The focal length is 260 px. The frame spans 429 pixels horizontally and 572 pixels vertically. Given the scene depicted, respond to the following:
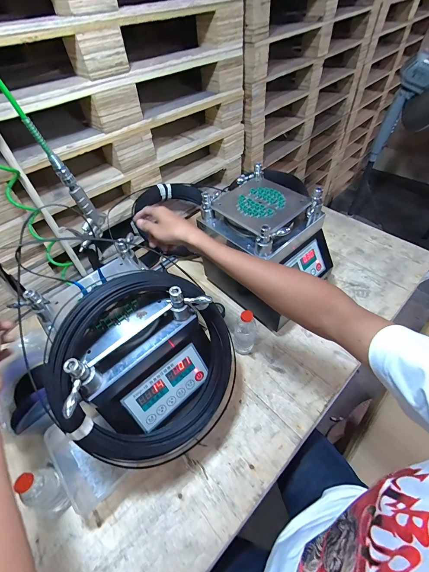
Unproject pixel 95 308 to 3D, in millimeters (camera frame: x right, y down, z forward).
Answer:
(-182, 34, 400)

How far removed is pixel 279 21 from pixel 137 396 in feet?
5.108

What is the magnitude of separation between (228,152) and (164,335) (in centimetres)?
95.8

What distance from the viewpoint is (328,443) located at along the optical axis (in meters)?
0.603

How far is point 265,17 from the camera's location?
88.7cm

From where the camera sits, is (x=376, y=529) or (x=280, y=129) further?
(x=280, y=129)

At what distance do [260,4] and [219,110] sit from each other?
12.61 inches

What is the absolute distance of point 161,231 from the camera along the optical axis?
461mm

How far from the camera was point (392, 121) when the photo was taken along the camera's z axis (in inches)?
53.58

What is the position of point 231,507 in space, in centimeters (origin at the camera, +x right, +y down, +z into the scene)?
(3.0, 40.5, 47.9)

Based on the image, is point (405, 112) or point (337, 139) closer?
point (405, 112)

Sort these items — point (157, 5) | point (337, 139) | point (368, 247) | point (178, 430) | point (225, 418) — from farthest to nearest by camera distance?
point (337, 139), point (368, 247), point (157, 5), point (225, 418), point (178, 430)

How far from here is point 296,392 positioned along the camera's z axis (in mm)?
594

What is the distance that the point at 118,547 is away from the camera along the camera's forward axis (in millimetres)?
455

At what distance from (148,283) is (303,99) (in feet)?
4.577

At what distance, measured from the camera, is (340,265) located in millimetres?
811

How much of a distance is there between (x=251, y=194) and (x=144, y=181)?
47.7 cm

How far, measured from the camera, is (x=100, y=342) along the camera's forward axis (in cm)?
40.0

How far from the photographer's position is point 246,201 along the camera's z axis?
595mm

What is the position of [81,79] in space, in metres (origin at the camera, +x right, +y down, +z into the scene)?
(-0.353, -0.545, 0.692)

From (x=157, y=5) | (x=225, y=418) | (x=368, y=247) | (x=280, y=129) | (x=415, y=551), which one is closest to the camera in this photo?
(x=415, y=551)

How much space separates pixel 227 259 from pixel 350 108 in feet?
5.797

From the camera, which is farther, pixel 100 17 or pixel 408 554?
pixel 100 17
